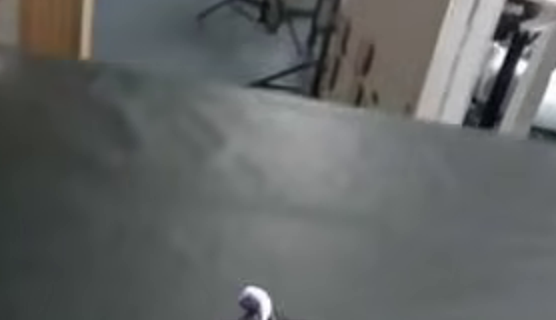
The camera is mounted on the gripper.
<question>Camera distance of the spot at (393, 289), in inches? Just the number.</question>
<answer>16.1</answer>
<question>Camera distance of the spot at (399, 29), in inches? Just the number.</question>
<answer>62.1</answer>
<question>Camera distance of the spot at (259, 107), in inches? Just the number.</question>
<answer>23.6</answer>
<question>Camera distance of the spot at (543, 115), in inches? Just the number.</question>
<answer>114.8</answer>
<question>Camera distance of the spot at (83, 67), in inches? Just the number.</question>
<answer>23.2</answer>
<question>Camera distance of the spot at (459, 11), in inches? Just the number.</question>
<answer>52.4</answer>
